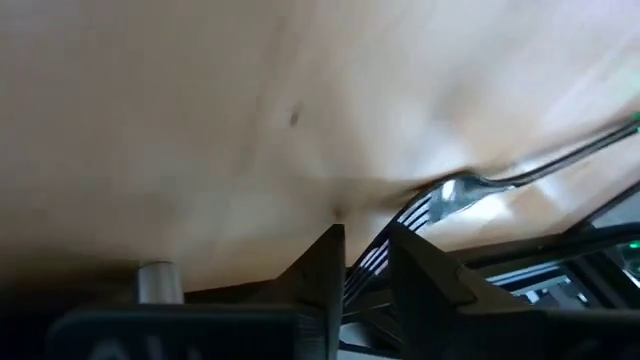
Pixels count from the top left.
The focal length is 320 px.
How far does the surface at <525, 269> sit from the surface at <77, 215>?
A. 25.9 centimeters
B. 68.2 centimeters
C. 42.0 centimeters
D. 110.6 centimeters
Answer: A
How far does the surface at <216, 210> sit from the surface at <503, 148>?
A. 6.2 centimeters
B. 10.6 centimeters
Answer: B
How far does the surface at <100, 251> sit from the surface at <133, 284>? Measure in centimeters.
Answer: 1.8 centimeters
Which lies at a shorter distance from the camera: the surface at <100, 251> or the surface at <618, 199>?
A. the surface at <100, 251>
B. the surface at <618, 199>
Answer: A
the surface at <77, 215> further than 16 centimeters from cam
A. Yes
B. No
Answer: B
